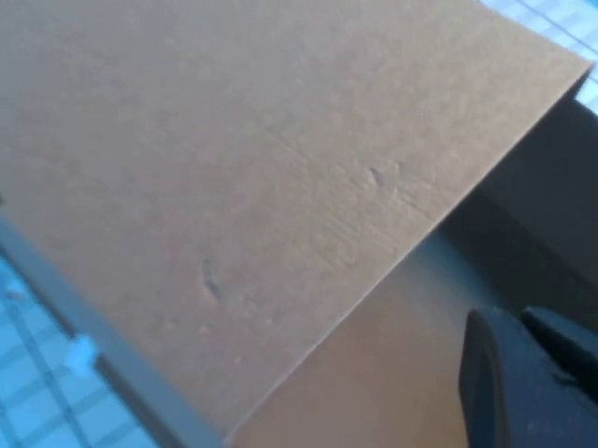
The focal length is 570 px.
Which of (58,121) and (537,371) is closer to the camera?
(537,371)

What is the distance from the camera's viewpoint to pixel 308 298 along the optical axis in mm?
239

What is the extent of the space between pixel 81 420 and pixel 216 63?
0.32 m

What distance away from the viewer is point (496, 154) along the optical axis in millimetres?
276

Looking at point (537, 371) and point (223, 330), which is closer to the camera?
point (537, 371)

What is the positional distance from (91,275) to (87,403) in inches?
10.85

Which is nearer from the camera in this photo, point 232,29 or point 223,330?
point 223,330

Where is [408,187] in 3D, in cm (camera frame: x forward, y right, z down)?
(26.7, 5.0, -1.9)

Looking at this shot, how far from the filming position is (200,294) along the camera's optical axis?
0.796 ft

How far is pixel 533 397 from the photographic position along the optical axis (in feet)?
0.27

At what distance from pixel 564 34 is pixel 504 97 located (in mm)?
303

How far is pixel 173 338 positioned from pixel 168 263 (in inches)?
1.40

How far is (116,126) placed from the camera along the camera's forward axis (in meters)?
0.30

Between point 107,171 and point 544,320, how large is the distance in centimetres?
23.0

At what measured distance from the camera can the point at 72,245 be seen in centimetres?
26.1

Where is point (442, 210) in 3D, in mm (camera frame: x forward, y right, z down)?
(259, 64, -8)

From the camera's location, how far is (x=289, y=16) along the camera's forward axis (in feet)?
1.12

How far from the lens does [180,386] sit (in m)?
0.22

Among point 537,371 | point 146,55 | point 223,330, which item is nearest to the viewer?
point 537,371

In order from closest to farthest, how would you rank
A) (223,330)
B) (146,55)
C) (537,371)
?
1. (537,371)
2. (223,330)
3. (146,55)

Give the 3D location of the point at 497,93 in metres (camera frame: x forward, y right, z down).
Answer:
(0.298, 0.102, -0.070)

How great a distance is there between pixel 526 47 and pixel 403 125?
0.09m

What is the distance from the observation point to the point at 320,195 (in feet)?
0.87
